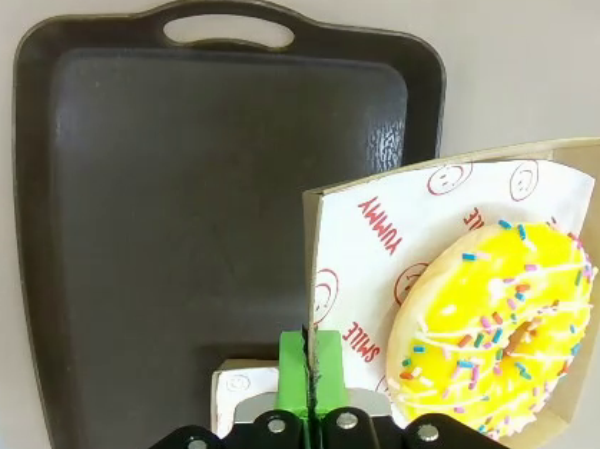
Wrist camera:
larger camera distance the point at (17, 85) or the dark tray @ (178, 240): the dark tray @ (178, 240)
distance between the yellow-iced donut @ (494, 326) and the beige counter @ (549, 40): 28.7 centimeters
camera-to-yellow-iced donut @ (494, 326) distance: 15.5 centimeters
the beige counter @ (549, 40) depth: 34.6 centimeters
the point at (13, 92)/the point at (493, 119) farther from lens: the point at (493, 119)
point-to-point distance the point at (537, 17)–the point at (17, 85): 37.5 centimeters
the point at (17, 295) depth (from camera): 36.3 centimeters
